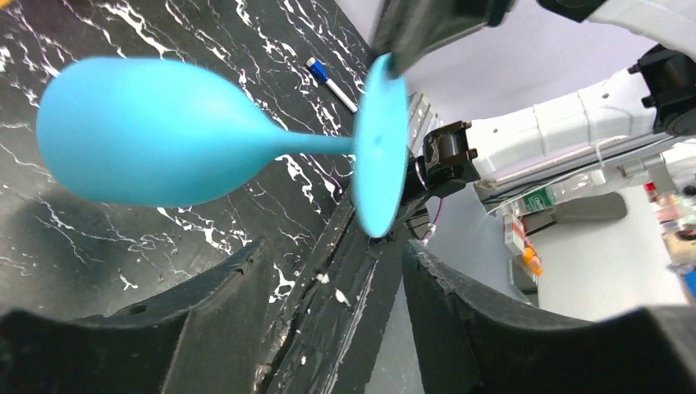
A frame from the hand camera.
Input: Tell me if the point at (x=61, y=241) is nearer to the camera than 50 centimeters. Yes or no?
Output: yes
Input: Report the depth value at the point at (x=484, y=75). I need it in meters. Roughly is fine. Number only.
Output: 0.70
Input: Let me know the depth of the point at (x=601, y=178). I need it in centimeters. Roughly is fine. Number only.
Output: 77
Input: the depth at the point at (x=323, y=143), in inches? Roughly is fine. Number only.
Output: 6
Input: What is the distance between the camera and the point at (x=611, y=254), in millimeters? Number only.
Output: 2463
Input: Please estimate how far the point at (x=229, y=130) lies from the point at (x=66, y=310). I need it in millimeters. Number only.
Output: 204
